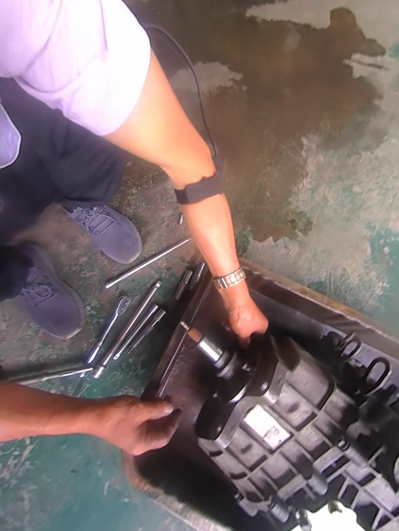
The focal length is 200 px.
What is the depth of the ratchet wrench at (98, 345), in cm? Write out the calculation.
Opposite edges: (126, 296), (89, 365)
Actual span across the view ≈ 18.9 cm
Span in pixels = sqrt((126 - 89)^2 + (365 - 296)^2) = 78 px
Distance from the camera = focal length * actual span / span in pixels = 200 * 18.9 / 78 = 48.5 cm
